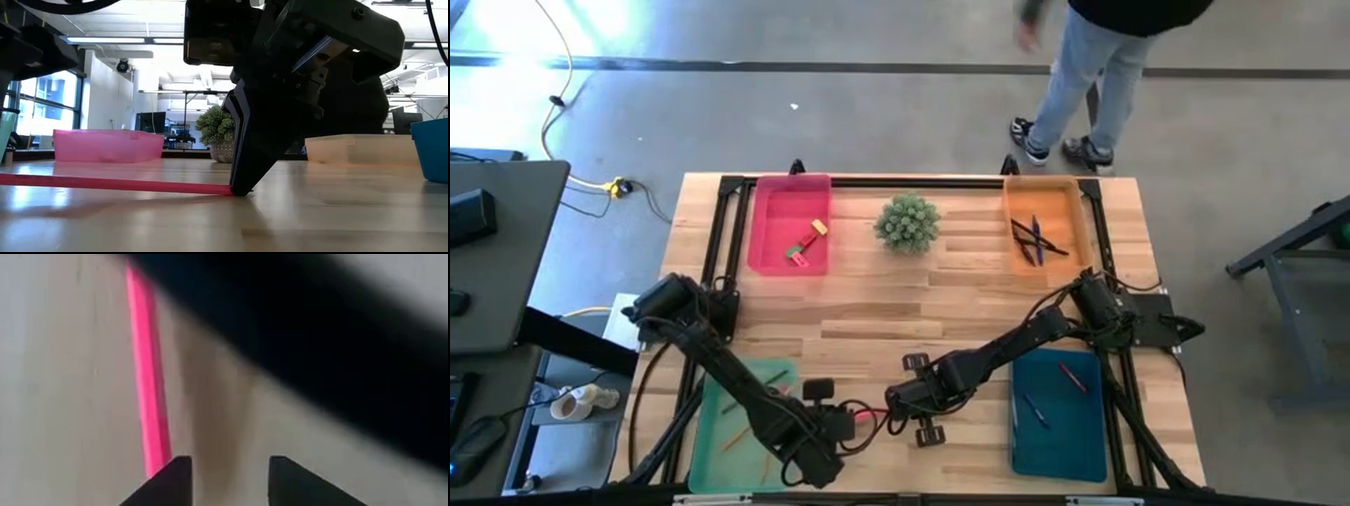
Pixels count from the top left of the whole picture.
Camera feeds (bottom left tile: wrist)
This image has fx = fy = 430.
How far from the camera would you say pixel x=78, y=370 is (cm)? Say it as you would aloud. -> thirteen centimetres
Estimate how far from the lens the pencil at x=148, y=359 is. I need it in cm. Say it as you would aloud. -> thirteen centimetres
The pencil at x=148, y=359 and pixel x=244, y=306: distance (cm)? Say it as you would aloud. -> three centimetres
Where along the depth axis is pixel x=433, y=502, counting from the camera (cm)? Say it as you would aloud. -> fourteen centimetres
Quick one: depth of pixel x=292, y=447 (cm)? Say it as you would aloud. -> thirteen centimetres
